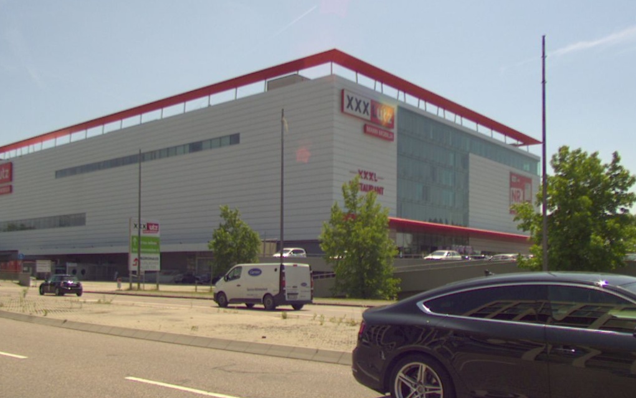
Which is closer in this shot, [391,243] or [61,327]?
[61,327]

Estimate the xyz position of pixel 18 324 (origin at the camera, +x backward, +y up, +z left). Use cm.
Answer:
(-1617, -330, 815)

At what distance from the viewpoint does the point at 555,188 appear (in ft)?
103

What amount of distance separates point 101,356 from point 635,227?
1093 inches

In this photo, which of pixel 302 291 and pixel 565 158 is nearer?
pixel 302 291

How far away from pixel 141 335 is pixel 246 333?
7.48ft

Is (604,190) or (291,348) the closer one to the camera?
(291,348)

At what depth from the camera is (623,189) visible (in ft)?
99.3

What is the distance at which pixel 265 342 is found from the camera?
35.5 feet

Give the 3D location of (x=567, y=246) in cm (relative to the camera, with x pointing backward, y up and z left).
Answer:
(-3185, -234, -1234)

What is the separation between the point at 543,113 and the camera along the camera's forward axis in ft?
92.0

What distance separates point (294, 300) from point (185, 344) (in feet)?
42.0

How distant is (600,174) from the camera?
31.4m

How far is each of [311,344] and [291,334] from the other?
2.01m

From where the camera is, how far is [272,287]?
2509cm

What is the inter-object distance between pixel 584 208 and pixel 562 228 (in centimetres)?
173

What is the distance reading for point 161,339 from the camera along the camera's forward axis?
12.1m

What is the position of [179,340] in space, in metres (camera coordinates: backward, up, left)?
(-11.78, -2.68, 2.72)

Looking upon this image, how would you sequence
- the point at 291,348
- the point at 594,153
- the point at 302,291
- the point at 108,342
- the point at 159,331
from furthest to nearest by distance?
the point at 594,153 → the point at 302,291 → the point at 159,331 → the point at 108,342 → the point at 291,348

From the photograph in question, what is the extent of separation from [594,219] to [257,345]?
24.3 metres

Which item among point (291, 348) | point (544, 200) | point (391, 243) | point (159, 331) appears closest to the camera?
point (291, 348)

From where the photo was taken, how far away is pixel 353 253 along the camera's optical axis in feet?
135

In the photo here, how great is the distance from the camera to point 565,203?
30598 mm
